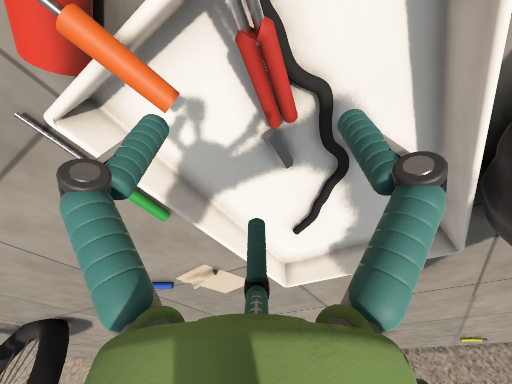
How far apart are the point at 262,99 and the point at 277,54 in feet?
0.154

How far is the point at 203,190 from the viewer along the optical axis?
36.6 centimetres

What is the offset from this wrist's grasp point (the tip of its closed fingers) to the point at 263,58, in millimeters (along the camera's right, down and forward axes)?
(8, -101, 53)

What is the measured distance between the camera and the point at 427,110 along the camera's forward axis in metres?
0.260

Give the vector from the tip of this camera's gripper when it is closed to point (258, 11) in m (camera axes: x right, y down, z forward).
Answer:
(0.003, -0.114, 0.020)

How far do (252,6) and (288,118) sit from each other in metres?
0.118

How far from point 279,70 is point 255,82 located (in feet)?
0.080

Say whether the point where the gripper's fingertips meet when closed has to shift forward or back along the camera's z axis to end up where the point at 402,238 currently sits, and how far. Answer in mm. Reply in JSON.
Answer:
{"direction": "back", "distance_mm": 73}

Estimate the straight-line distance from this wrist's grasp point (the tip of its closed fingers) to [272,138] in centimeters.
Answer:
15.1

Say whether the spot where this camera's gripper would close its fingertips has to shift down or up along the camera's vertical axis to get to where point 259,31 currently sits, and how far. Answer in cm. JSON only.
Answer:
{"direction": "up", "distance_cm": 10.5}

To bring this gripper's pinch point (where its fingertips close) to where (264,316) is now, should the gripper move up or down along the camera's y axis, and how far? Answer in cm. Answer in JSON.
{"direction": "down", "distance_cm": 4.8}

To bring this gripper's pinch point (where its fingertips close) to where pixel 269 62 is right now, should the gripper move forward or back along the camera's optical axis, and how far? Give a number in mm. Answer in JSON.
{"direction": "forward", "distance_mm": 52}

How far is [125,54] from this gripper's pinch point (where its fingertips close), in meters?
0.128

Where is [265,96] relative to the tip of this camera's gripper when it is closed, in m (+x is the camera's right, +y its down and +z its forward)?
(0.011, -0.082, 0.084)

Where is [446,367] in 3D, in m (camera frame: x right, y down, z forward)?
(1.479, 1.362, 1.612)

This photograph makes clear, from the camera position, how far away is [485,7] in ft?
0.501

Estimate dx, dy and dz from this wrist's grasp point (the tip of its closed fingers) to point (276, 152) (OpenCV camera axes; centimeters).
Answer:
(2.9, -3.8, 15.4)

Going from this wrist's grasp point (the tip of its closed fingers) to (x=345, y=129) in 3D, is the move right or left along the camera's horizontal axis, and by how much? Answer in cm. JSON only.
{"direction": "right", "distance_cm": 4.3}

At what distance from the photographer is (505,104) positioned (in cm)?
26.4

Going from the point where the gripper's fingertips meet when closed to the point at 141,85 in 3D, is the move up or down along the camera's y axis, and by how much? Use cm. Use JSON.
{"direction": "up", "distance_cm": 6.6}
